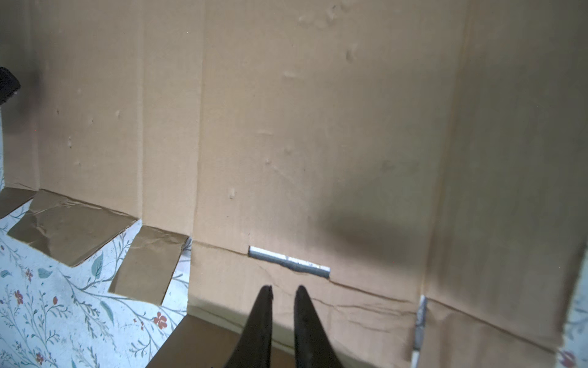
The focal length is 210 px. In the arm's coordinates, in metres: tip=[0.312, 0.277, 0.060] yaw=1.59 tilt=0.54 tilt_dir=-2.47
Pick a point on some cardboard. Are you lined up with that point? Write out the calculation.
Cardboard: at (152, 257)
Spot straight below the gripper: (302, 259)
Gap right in the picture ≈ -0.117 m
Gap up in the picture ≈ -0.010 m
Picture right, in the arm's axes = (cos(yaw), sin(yaw)) = (cos(1.59), sin(1.59)) = (-0.019, 1.000)
Picture up, in the arm's axes = (-sin(yaw), cos(yaw)) = (-1.000, -0.019)
Move = gap right × picture right + gap up × picture up = -0.117 × (-0.019, 1.000) + (-0.010) × (-1.000, -0.019) = (0.012, -0.117) m
New position = tip + move = (0.312, 0.277) + (0.012, -0.117) = (0.324, 0.160) m
Length of the move = √(0.012² + (-0.117)²) = 0.118 m
Lined up (within 0.02 m)? 0.118 ≥ 0.02, so no
